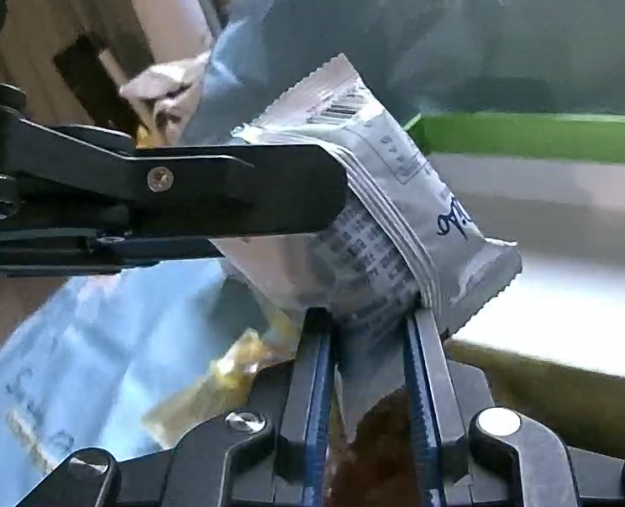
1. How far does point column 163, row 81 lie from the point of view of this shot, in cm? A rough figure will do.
84
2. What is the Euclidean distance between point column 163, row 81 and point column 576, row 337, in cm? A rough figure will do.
79
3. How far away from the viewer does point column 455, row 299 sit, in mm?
120
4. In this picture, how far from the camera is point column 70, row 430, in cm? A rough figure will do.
33
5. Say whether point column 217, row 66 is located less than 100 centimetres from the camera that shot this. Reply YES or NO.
YES.
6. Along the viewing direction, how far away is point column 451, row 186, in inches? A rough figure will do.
16
